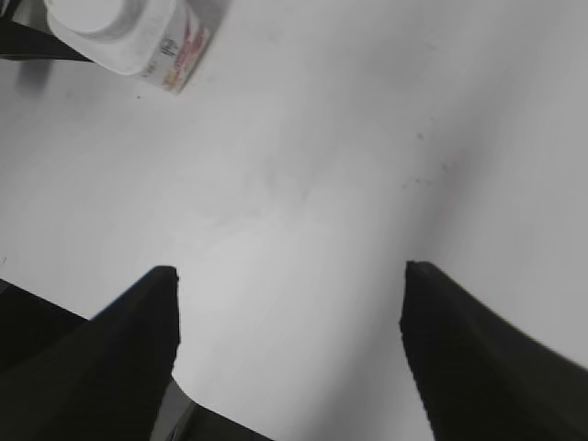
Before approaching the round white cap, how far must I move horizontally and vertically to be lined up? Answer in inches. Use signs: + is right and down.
[-3.8, -2.6]
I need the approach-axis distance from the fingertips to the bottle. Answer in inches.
6.0
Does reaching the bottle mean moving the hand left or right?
left
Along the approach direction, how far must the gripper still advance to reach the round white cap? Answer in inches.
5.5
